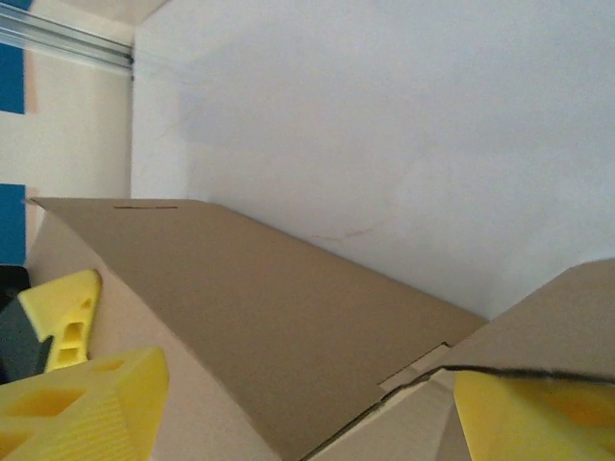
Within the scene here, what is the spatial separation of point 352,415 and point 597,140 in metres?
0.17

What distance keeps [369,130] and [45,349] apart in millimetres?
238

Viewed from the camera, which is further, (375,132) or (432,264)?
(375,132)

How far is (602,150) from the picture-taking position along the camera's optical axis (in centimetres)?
18.0

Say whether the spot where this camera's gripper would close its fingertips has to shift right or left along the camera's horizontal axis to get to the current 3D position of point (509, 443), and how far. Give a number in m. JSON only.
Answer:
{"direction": "right", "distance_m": 0.037}

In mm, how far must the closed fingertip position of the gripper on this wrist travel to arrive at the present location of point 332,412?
40

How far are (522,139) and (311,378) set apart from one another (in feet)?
0.56

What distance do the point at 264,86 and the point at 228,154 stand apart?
85 millimetres

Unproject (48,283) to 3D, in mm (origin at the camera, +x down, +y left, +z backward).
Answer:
(29, 138, -201)

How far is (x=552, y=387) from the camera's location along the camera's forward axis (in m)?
0.07

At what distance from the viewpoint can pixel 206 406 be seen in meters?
0.13

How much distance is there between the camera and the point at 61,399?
0.07 metres

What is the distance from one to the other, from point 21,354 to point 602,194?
0.979 feet

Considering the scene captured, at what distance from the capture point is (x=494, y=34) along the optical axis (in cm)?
21.4

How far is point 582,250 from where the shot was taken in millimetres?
186

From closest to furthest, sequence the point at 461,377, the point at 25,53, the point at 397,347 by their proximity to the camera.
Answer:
the point at 461,377
the point at 397,347
the point at 25,53

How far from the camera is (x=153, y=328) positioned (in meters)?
0.16

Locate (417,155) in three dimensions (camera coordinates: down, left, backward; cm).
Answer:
(-5.0, -7.4, -24.9)

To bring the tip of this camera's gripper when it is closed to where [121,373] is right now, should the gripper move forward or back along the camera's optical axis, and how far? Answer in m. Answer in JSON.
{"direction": "back", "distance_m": 0.019}

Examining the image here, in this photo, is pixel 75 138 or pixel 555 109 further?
pixel 75 138

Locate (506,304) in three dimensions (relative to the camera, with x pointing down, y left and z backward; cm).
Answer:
(4.2, -11.3, -21.1)

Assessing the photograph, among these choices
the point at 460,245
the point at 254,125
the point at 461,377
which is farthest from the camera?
the point at 254,125

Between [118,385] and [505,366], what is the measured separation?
0.256 feet

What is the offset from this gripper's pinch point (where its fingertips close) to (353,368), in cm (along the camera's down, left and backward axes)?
(2.1, -1.7, -5.5)

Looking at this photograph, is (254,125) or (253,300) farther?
(254,125)

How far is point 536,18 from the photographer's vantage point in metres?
0.20

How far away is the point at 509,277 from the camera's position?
0.689 feet
